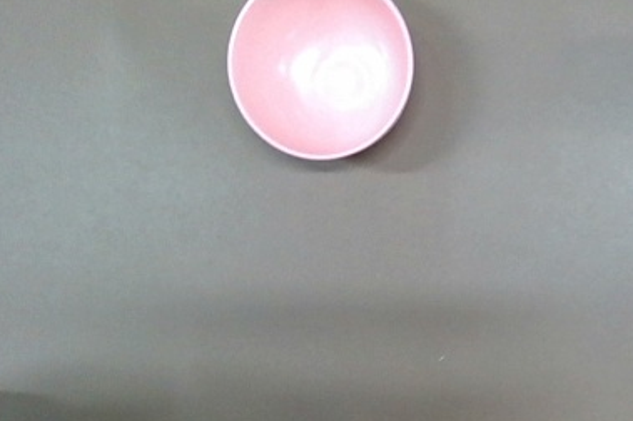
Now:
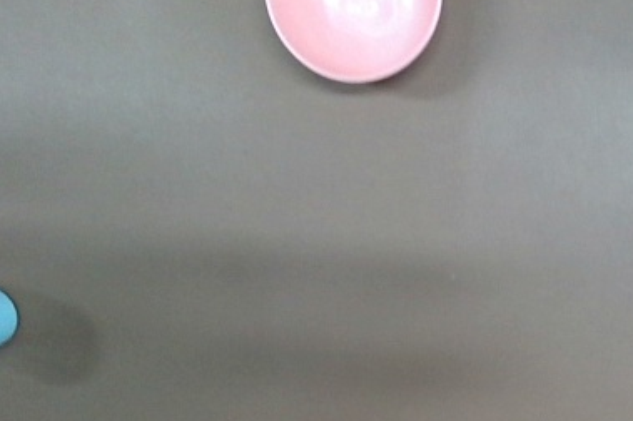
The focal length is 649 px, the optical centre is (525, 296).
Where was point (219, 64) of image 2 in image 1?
[189, 147]
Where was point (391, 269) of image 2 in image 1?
[374, 354]
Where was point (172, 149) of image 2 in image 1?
[143, 237]
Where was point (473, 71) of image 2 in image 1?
[452, 140]
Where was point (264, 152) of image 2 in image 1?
[238, 236]
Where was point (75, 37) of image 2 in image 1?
[44, 128]
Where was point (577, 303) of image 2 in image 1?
[576, 382]
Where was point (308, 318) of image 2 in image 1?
[288, 409]
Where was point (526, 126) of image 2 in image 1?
[512, 195]
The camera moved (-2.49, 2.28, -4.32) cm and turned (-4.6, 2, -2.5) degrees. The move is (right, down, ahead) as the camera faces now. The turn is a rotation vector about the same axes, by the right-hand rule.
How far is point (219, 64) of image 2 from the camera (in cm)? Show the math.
Same point in image 1: (189, 147)
Lens distortion: small
With the camera's turn undone = (189, 147) rotated by (4.6, -2, 2.5) degrees = (160, 72)
Shift in x = 160 - 219 = -59 px
Pixels from centre = 160 - 525 = -365 px
Depth = (focal length · move right - pixels from centre · move ahead) / shift = (649 · (-2.49) - (-365) · (-4.32)) / (-59) = (-1616.01 - 1576.8) / (-59) = -3192.81 / (-59) = 54.1 cm
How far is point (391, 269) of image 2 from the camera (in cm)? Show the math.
Same point in image 1: (374, 354)
Lens distortion: small
With the camera's turn undone = (374, 354) rotated by (4.6, -2, 2.5) degrees = (349, 295)
Shift in x = 349 - 391 = -42 px
Pixels from centre = 349 - 525 = -176 px
Depth = (focal length · move right - pixels from centre · move ahead) / shift = (649 · (-2.49) - (-176) · (-4.32)) / (-42) = (-1616.01 - 760.32) / (-42) = -2376.33 / (-42) = 56.6 cm
